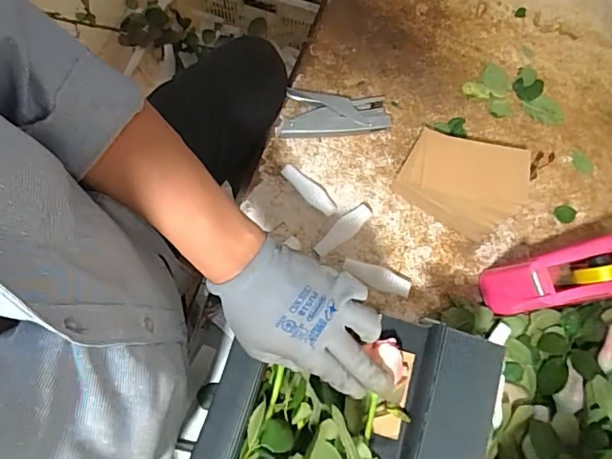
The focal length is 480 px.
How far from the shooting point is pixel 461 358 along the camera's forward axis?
1.463ft

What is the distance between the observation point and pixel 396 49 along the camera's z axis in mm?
711

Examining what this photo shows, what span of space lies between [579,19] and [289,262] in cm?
65.7

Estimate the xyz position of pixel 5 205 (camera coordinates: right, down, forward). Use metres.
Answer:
(-0.156, -0.013, 0.250)

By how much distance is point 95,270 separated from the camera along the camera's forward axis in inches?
12.88

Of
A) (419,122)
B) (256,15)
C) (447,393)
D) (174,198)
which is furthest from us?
(256,15)

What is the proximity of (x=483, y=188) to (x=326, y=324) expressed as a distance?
0.335m

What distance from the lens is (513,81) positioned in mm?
702

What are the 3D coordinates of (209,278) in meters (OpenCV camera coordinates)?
(-0.079, 0.039, 0.401)

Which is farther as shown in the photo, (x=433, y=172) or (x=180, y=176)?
(x=433, y=172)

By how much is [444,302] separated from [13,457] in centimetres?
50.3

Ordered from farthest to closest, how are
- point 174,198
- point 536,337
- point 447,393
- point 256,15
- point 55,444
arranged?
point 256,15, point 536,337, point 447,393, point 174,198, point 55,444

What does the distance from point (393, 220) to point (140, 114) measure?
1.261ft

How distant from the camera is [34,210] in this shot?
27.3 centimetres

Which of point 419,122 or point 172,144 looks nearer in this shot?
point 172,144

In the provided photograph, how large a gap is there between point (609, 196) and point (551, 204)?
87mm

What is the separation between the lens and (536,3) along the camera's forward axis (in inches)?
29.07

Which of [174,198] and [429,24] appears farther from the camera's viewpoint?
[429,24]

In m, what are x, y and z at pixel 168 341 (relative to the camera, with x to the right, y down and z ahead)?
(-0.112, 0.089, 0.401)

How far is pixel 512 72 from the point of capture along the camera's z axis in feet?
2.325

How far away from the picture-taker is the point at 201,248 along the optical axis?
0.395m

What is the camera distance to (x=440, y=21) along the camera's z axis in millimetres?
722

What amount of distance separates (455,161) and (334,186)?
16.3 cm
